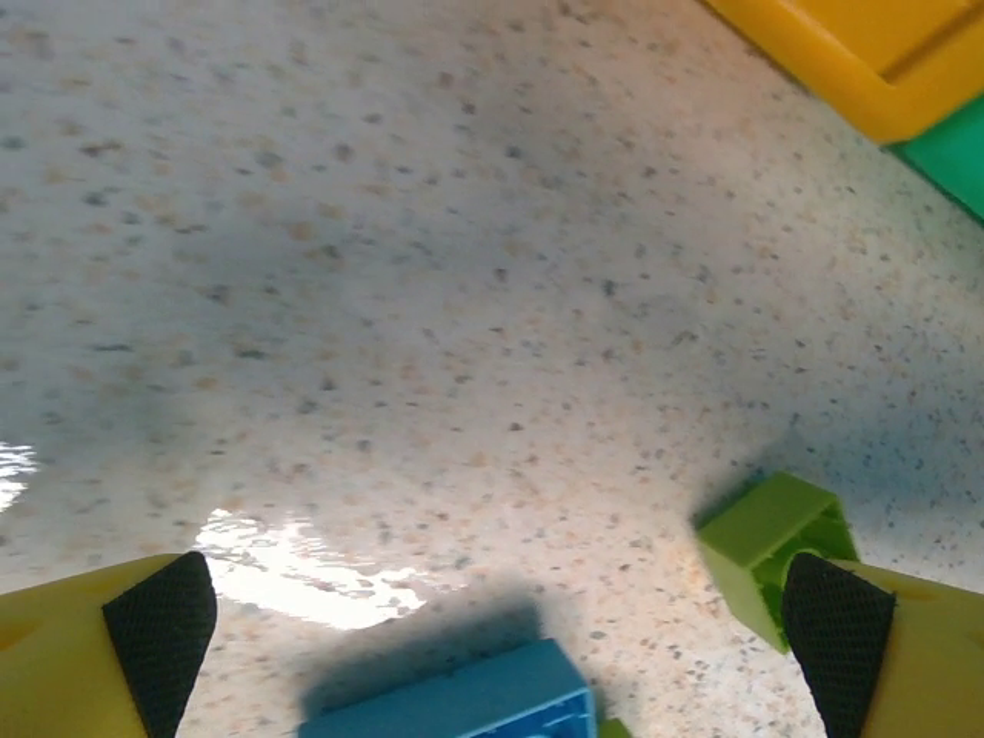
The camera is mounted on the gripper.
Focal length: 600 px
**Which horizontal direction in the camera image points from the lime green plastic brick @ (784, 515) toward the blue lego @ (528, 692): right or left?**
left

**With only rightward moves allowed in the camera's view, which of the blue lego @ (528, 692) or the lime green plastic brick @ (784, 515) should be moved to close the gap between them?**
the blue lego

